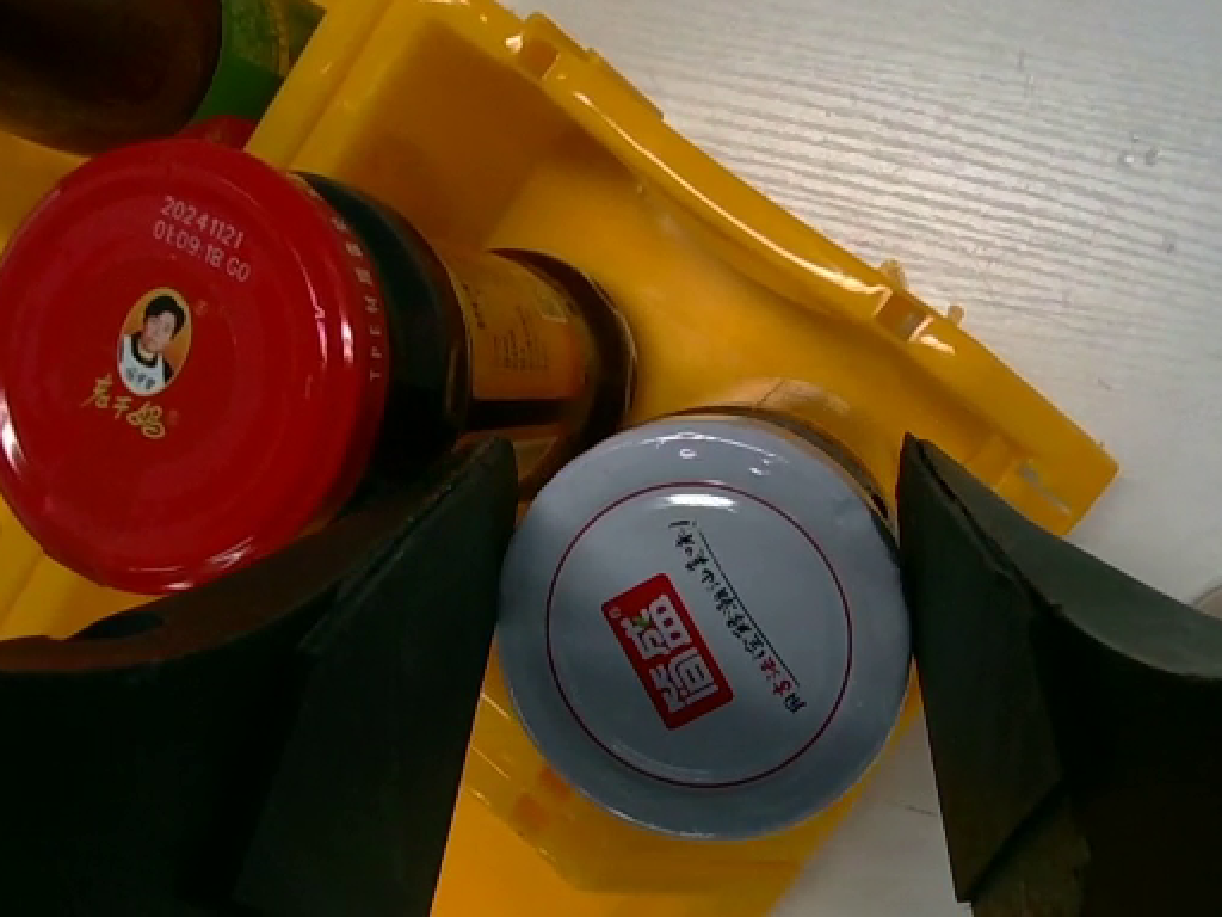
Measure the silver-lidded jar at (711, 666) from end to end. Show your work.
Actual size ≈ 5.6 cm
Endpoints: (648, 422), (755, 834)
Size in the image = √((755 − 648)² + (834 − 422)²) = 426 px
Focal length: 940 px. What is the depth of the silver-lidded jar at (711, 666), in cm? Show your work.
Depth = focal length × actual size ÷ size in the image = 940 × 5.6 ÷ 426 = 12.4 cm
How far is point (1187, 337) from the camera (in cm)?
23.1
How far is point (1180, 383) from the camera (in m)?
0.231
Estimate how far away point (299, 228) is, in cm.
12.8
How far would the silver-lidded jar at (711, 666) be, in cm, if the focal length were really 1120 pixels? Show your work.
Depth = focal length × actual size ÷ size in the image = 1120 × 5.6 ÷ 426 = 14.7 cm
